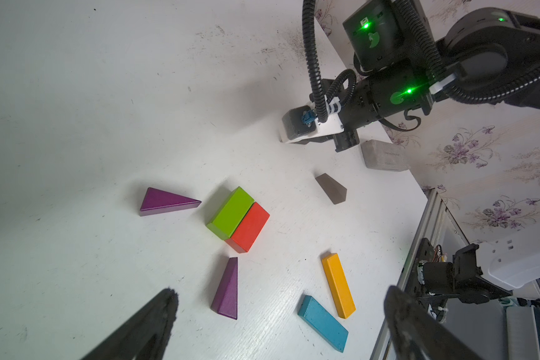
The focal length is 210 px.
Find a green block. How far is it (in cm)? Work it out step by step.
Pixel: (232, 213)
Endpoints: (222, 206), (240, 221)
Apparent span = √((240 − 222)² + (221 − 206)²) = 23 px
Physical span ≈ 3.0 cm
Distance = focal length × physical span / apparent span = 210 × 3.0 / 23 = 27.4 cm
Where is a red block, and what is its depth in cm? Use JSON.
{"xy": [248, 230], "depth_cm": 27.9}
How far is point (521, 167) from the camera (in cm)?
55.1
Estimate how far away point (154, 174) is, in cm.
26.6
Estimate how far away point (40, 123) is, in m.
0.223
